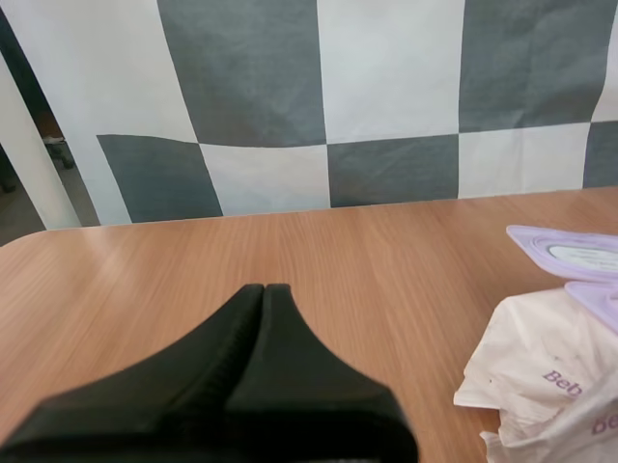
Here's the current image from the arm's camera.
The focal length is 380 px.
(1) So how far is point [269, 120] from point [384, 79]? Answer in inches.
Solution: About 5.3 in
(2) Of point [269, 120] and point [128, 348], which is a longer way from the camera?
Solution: Point [269, 120]
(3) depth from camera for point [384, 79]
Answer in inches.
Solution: About 16.2 in
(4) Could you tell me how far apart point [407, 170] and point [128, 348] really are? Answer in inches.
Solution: About 13.3 in
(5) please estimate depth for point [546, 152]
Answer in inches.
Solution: About 17.4 in
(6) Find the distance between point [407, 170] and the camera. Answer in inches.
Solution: About 17.5 in
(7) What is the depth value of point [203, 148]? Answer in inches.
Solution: About 17.1 in
